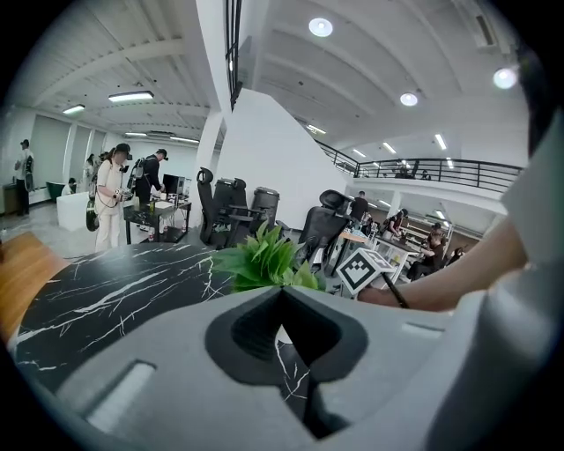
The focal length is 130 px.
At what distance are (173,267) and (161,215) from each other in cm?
130.9

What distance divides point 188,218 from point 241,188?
1.084 m

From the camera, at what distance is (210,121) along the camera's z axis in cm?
200.5

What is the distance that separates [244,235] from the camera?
1.589m

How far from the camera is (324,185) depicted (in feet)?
12.872

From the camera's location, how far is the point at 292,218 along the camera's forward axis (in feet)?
12.902

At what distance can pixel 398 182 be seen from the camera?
3.694 meters

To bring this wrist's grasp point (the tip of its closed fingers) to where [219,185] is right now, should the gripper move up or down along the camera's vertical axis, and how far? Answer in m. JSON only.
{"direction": "up", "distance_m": 0.826}

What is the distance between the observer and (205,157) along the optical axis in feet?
7.242

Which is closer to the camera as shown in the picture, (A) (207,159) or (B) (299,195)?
(A) (207,159)

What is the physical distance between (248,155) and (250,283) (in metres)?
3.544

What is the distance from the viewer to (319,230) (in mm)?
1186

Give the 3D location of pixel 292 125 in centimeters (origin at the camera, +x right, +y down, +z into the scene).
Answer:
(29.0, -268.2, 315.9)

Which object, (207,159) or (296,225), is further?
(296,225)

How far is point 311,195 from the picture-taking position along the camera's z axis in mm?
3906

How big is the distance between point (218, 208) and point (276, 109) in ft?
9.831

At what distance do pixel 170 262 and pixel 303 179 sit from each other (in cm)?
373.2

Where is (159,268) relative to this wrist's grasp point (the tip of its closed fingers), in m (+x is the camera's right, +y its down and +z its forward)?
(-0.418, 0.098, 0.234)

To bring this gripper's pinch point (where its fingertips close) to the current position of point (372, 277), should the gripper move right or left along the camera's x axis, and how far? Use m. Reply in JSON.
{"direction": "right", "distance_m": 0.147}

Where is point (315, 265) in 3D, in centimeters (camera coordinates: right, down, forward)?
(33.8, 42.8, 128.9)

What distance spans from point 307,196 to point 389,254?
287.0 centimetres

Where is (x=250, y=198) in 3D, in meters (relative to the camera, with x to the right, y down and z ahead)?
(-0.810, -0.652, 3.419)

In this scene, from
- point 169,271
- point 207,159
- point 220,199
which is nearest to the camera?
point 169,271

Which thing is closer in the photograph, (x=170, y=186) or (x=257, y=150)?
(x=170, y=186)

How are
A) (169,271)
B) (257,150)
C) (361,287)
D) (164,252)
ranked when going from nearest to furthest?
(361,287) < (169,271) < (164,252) < (257,150)

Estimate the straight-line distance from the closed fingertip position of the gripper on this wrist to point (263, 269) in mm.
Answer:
110

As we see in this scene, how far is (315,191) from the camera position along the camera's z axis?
12.803 ft
